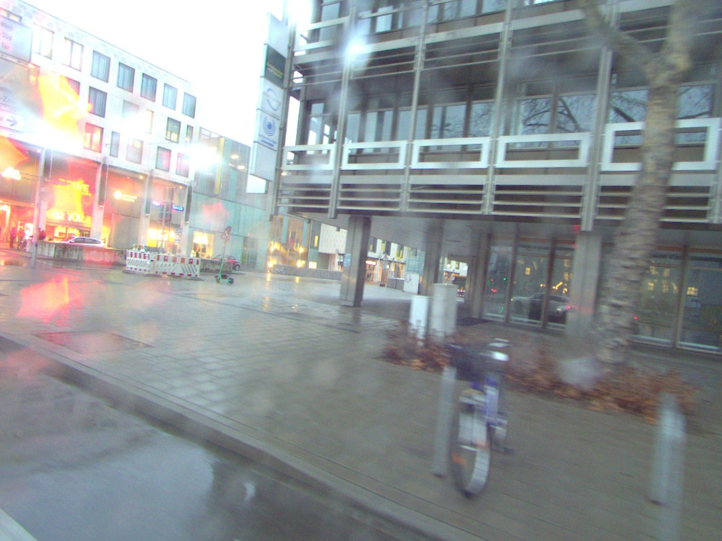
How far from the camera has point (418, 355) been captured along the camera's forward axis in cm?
791

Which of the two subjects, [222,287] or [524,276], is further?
[524,276]

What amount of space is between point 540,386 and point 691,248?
10.4 metres

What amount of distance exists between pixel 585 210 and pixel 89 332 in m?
11.5

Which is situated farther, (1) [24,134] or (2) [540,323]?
(2) [540,323]

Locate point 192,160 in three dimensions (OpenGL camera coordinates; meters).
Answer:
(-20.73, 13.08, -55.75)

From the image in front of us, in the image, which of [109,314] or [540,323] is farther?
[540,323]

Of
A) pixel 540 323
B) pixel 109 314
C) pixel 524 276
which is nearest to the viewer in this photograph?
pixel 109 314

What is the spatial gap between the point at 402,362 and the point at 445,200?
7.57 m

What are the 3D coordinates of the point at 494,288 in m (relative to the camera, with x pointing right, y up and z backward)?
(5.56, -0.72, -18.42)

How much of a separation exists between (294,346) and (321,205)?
9149 mm

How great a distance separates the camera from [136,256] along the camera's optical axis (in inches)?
850

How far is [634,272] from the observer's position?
6.72 m

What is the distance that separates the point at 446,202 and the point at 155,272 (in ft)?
48.8

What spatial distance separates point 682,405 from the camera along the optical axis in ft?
18.0

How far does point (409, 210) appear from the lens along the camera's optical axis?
515 inches

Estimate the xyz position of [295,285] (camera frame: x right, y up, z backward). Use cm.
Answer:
(-446, -100, -3049)

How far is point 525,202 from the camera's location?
12.3 metres

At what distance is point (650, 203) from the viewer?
6.63 metres

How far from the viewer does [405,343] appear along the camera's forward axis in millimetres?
8032

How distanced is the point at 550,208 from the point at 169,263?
56.2ft

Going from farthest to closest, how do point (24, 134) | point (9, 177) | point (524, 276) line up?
point (9, 177) > point (524, 276) > point (24, 134)

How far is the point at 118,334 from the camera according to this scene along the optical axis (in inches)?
281
